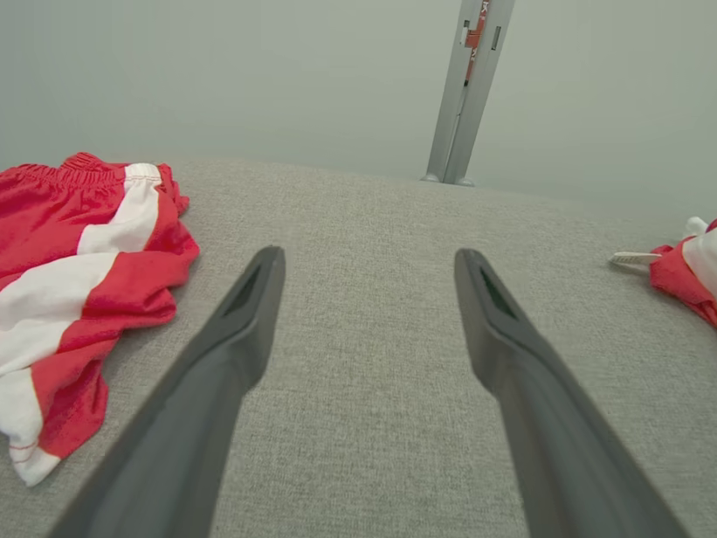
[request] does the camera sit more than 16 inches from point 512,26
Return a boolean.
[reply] True
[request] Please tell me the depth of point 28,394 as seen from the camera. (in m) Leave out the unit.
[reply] 0.173
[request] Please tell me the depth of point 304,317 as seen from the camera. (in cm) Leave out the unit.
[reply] 25.6
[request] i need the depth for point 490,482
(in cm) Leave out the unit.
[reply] 19.4
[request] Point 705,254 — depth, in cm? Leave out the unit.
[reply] 29.0
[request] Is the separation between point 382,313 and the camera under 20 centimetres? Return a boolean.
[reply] False
